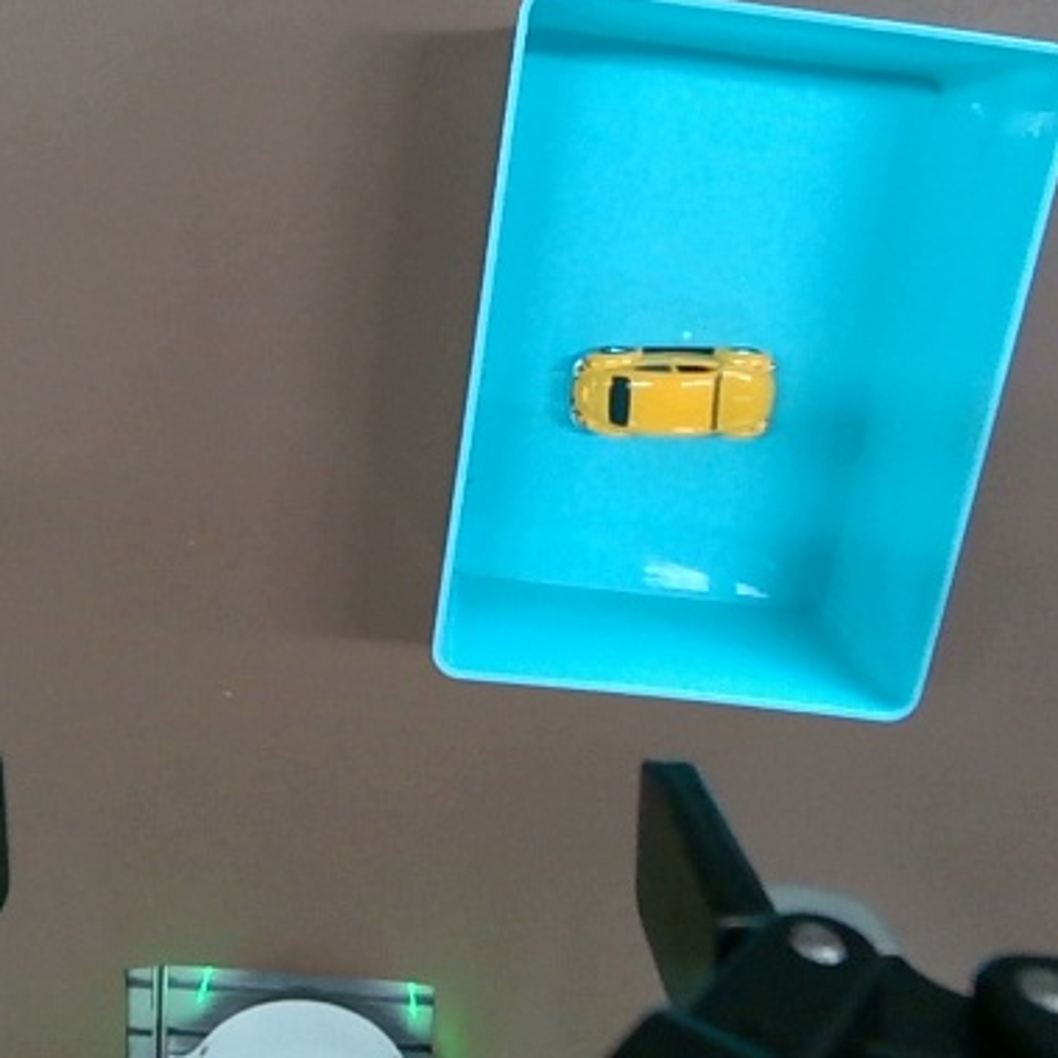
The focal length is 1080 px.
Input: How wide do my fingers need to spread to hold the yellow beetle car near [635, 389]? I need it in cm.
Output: 4.7
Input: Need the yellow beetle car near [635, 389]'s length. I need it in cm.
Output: 10.5
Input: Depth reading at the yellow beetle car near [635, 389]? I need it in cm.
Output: 54.9
